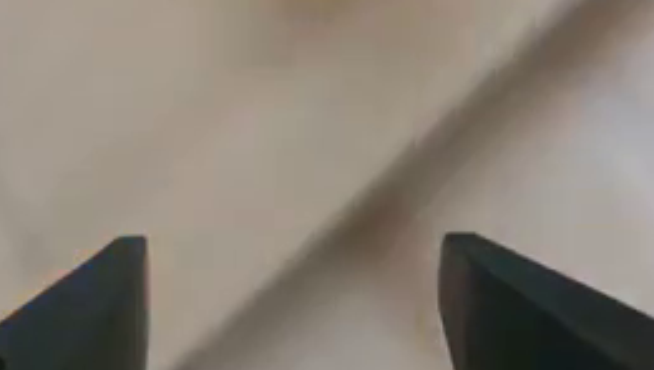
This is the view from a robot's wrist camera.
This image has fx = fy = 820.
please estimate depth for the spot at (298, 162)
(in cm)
28.7

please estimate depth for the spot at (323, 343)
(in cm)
32.4

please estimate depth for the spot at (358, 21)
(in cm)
28.9

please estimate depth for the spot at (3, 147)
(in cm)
34.1

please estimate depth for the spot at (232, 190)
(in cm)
29.5

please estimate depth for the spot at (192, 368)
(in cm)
34.1

